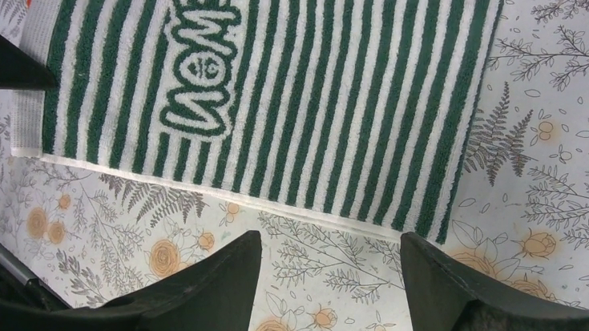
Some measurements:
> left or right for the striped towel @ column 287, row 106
Left, that's it.
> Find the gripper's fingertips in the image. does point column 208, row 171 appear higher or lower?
Point column 208, row 171 is higher in the image.
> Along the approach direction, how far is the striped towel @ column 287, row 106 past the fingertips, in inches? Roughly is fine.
6 in or so.
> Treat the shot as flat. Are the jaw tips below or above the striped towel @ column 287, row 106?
The jaw tips appear below the striped towel @ column 287, row 106 in the shot.
